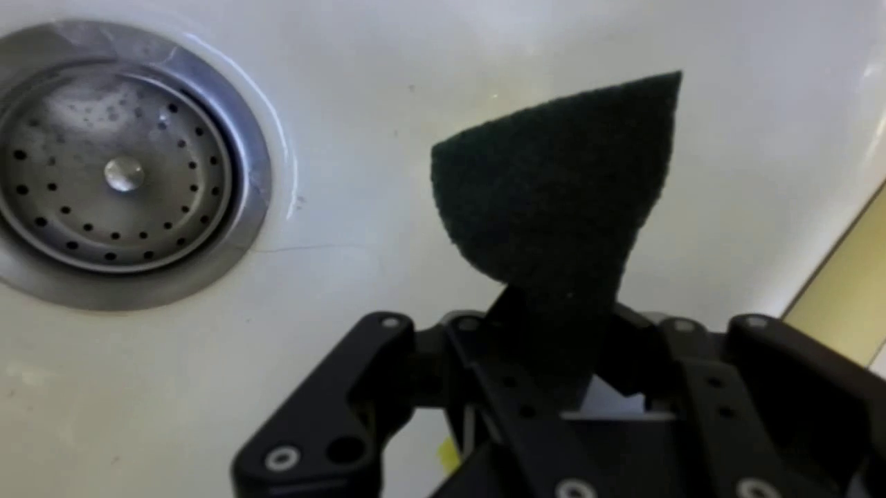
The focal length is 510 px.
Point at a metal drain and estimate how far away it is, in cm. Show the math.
Pixel: (124, 172)
Edge pixels: (134, 28), (134, 308)
Apparent span = 308 - 28 = 280 px
Actual span ≈ 11.1 cm
Distance = focal length · actual span / apparent span = 510 · 11.1 / 280 = 20.2 cm
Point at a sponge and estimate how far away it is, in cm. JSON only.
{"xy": [561, 172], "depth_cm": 11.0}
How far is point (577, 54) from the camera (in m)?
0.276
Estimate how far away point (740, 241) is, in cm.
38.6
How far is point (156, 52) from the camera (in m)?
0.197
